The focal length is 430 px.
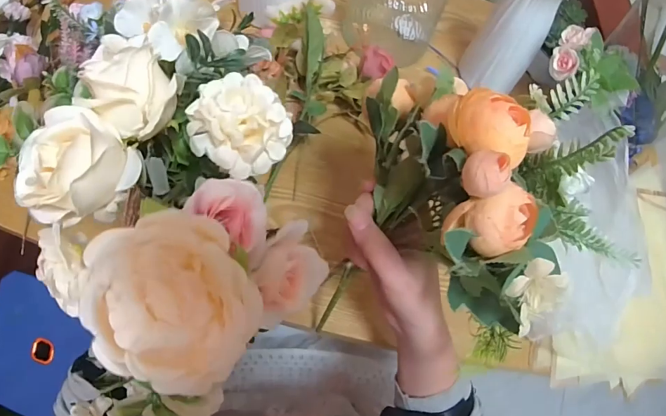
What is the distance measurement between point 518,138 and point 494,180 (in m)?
0.034

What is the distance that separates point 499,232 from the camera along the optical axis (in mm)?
211

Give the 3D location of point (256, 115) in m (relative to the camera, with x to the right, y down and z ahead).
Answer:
(-0.029, -0.036, 0.161)

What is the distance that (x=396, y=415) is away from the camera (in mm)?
340

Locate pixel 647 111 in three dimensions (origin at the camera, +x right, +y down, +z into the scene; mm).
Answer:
(575, -158, 606)

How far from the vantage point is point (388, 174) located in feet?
1.055

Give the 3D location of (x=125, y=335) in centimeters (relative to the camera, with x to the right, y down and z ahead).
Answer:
(-6.4, 4.2, 12.1)

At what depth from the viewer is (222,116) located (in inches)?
6.24

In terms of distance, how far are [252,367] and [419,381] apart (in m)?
0.348

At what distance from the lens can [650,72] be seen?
22.89 inches

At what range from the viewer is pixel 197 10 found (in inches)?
7.14

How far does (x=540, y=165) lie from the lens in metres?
0.231

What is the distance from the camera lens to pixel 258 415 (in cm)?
48.5

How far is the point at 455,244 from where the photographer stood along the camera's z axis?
0.665ft
